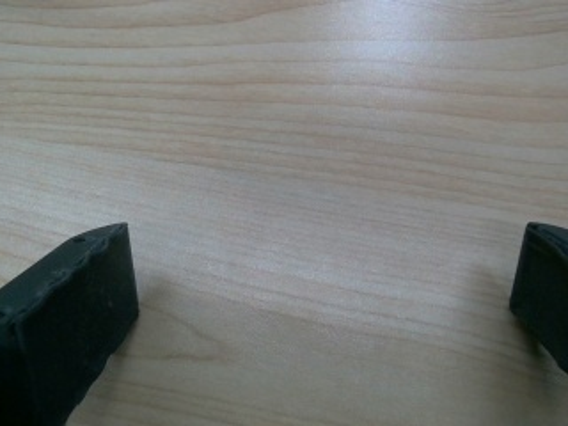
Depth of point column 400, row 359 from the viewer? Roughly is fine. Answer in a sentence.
Point column 400, row 359 sits 9 centimetres from the camera.
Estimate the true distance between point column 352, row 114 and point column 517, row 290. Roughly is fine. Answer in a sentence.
The direct distance between point column 352, row 114 and point column 517, row 290 works out to 7 centimetres.
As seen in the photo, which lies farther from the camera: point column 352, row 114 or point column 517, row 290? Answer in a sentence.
Checking point column 352, row 114 against point column 517, row 290, the farther from the camera turns out to be point column 352, row 114.
